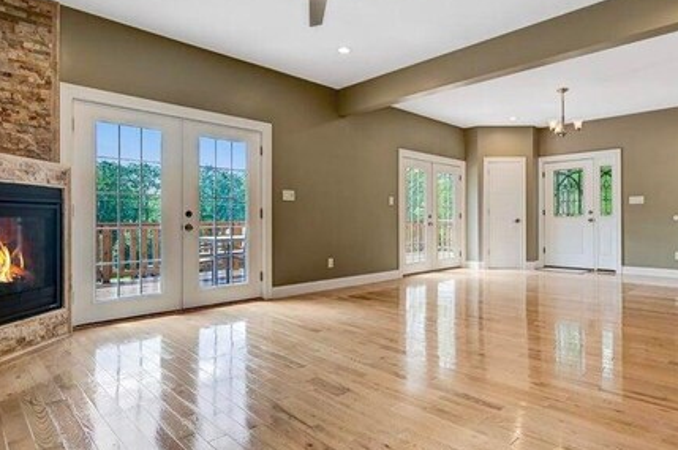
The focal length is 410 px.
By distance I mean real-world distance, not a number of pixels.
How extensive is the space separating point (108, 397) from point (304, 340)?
142cm

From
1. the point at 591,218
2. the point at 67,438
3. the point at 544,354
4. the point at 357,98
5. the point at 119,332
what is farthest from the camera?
the point at 591,218

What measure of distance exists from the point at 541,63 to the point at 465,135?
15.2 feet

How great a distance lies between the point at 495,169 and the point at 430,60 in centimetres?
409

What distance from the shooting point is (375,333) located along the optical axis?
145 inches

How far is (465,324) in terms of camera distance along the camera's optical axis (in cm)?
389

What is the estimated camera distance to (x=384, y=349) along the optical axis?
325cm

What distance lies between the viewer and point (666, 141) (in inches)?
249

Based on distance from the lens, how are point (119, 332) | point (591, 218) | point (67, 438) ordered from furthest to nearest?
point (591, 218) → point (119, 332) → point (67, 438)

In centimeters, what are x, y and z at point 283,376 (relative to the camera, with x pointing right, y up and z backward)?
(-34, -99, -280)

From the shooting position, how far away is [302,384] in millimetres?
2649

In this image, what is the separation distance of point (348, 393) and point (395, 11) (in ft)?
10.3

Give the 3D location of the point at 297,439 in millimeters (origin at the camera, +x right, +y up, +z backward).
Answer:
(-175, -1001, -2003)

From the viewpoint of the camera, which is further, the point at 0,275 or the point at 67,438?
the point at 0,275

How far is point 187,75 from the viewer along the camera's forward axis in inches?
184

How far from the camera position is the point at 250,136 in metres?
5.20

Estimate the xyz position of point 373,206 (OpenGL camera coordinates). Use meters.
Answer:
(0.60, 0.31, -6.61)

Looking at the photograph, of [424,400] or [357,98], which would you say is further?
[357,98]

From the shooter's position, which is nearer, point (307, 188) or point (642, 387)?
point (642, 387)

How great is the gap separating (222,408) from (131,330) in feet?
6.75

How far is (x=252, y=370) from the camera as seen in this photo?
2937mm

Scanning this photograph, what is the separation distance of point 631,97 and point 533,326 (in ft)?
14.5

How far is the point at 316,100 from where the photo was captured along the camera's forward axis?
5800 mm
